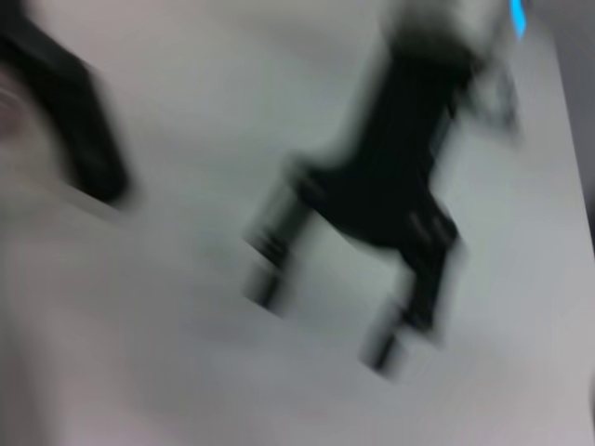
How much deeper does the surface at (x=296, y=71) sit in the image than the surface at (x=399, y=285)? Give it in m.
Around 0.109 m.
How far is the surface at (x=229, y=144) from me, looking through this camera? Give it in m.
Around 0.448 m.
What distance is the surface at (x=179, y=186) from the camera at? Give it in m.
Around 0.413 m.
Which one is more in the foreground, the surface at (x=15, y=321) or the surface at (x=502, y=193)?
The surface at (x=15, y=321).
Camera-to-surface at (x=546, y=299) range? Give it in m.
Around 0.430 m.
